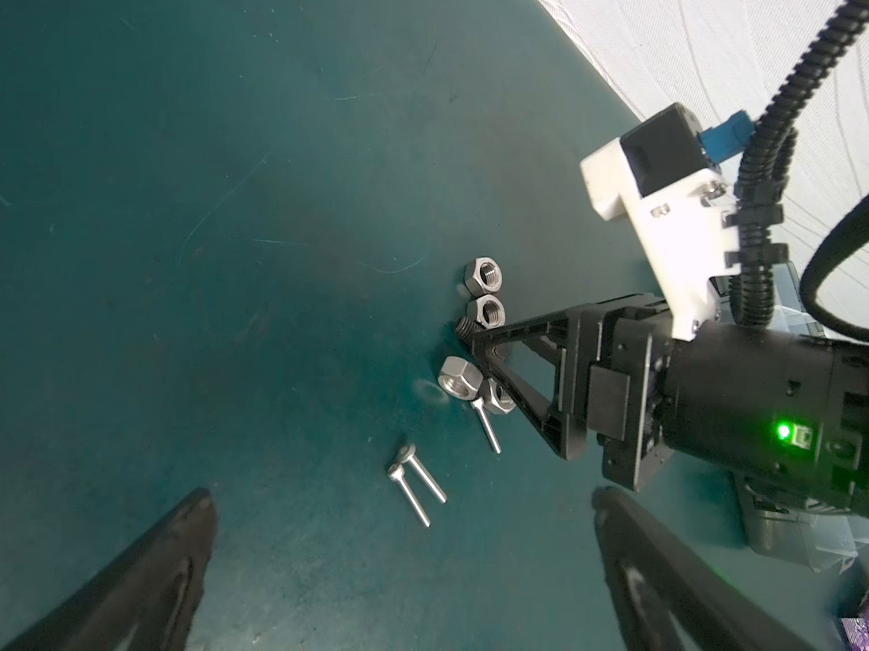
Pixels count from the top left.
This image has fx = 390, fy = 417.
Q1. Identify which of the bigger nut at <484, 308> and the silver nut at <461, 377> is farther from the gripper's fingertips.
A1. the bigger nut

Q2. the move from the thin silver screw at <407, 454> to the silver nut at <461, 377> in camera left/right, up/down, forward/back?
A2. 3.0 cm right, 3.7 cm up, 0.8 cm forward

